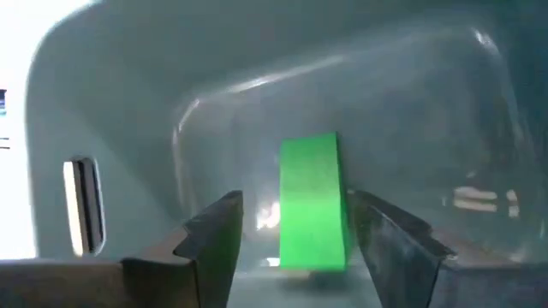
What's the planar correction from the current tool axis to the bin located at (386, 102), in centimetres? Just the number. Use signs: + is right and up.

(4.4, 3.4)

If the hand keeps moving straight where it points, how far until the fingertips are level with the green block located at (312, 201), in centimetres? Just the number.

1.7

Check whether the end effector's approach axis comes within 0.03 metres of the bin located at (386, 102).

No.

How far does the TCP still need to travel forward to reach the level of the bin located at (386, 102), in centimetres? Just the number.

4.0

